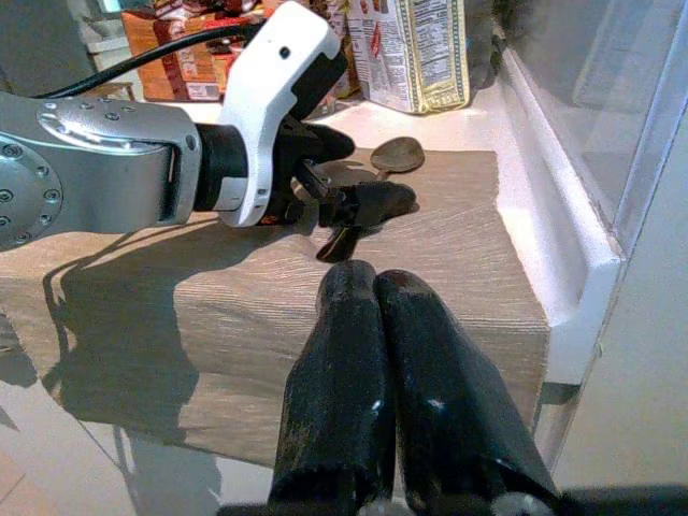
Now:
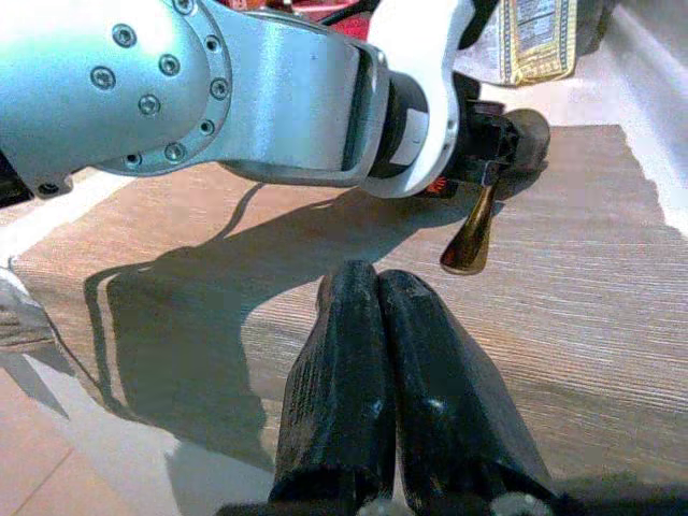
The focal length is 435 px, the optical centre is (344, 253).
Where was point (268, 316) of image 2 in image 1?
[206, 297]
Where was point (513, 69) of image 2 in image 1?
[420, 100]
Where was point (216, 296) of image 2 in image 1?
[165, 287]
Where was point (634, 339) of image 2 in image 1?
[470, 294]
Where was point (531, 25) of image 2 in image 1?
[432, 65]
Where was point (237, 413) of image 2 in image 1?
[185, 390]
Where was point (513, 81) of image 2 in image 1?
[421, 110]
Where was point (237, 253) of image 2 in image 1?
[182, 254]
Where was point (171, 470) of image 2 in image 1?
[126, 473]
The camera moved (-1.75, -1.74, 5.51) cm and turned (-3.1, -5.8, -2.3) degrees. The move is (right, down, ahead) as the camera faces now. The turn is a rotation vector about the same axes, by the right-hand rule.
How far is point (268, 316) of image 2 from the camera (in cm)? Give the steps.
Match in image 1: (206, 297)
Lens distortion: small
Without the rotation = (206, 297) rotated by (3.1, 5.8, 2.3) degrees = (252, 268)
Parallax in y = 268 − 316 = -48 px
Pixels from centre = 268 − 253 = 15 px
Depth = (focal length × move down − pixels from centre × move ahead) ÷ parallax = (435 × (-1.74) − 15 × 5.51) ÷ (-48) = (-756.9 − 82.65) ÷ (-48) = -839.55 ÷ (-48) = 17.5 cm
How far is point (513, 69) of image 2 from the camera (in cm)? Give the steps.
Match in image 1: (420, 100)
Lens distortion: small
Without the rotation = (420, 100) rotated by (3.1, 5.8, 2.3) degrees = (475, 73)
Parallax in x = 475 − 513 = -38 px
Pixels from centre = 475 − 344 = 131 px
Depth = (focal length × move right − pixels from centre × move ahead) ÷ parallax = (435 × (-1.75) − 131 × 5.51) ÷ (-38) = (-761.25 − 721.81) ÷ (-38) = -1483.06 ÷ (-38) = 39.0 cm
